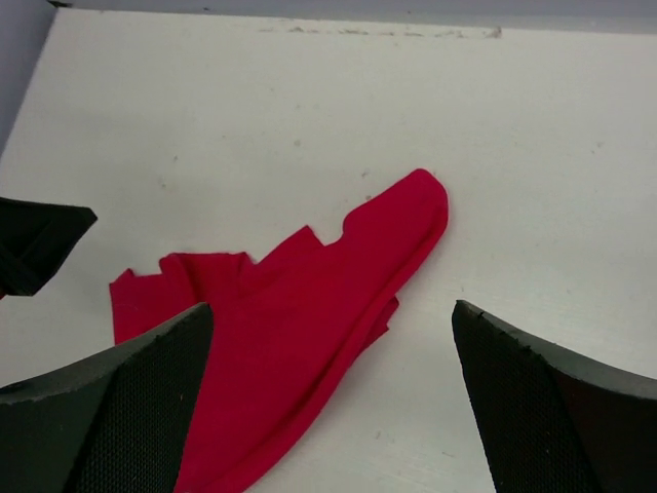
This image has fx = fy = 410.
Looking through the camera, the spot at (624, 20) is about 38.4 cm away.
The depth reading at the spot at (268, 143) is 47.0 cm.
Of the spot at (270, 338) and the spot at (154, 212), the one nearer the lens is the spot at (270, 338).
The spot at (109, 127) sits 54.5 cm from the camera.
